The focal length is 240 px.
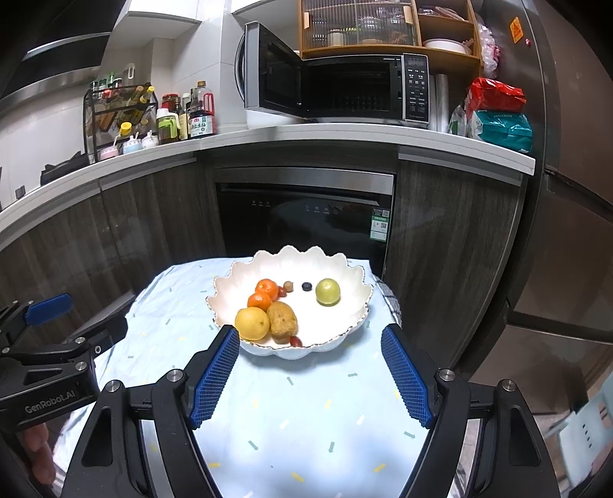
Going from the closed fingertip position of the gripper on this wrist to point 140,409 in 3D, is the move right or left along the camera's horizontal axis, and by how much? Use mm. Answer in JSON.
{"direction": "left", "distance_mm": 65}

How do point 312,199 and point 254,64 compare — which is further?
point 312,199

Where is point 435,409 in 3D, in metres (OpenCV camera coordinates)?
(0.042, 0.049, 0.060)

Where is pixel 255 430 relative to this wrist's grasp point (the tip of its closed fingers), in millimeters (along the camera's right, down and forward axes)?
(-69, 173, 108)

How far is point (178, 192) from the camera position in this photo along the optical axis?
661 millimetres

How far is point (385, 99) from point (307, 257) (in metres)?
0.603

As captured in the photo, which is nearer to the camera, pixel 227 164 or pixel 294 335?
pixel 294 335

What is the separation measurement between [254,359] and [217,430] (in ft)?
0.439

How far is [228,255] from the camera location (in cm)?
89.5

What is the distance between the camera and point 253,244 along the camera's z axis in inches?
31.74

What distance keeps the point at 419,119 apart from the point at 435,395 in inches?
29.01

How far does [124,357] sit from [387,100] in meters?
0.986

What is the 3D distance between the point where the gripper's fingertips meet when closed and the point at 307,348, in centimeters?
17.5

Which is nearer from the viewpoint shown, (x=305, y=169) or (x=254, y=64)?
(x=254, y=64)

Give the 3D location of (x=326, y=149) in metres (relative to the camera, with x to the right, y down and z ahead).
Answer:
(0.041, -0.285, 0.539)

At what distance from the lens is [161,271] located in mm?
667

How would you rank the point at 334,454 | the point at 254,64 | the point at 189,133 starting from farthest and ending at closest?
the point at 189,133 > the point at 254,64 > the point at 334,454

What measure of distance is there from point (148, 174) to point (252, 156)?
1.062 ft

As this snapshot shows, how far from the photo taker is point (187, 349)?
348 millimetres

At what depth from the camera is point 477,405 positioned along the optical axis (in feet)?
0.193

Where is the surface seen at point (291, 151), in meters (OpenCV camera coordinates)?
(-0.050, -0.301, 0.582)

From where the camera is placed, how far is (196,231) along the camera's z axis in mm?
780

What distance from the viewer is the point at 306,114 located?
0.701 meters

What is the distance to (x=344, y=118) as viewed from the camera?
68.4 cm

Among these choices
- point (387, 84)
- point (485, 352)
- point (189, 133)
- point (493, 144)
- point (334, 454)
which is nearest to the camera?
point (334, 454)

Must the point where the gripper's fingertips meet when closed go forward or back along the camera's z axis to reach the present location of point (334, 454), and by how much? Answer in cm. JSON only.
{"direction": "forward", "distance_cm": 7.9}

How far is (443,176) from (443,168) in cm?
1.7
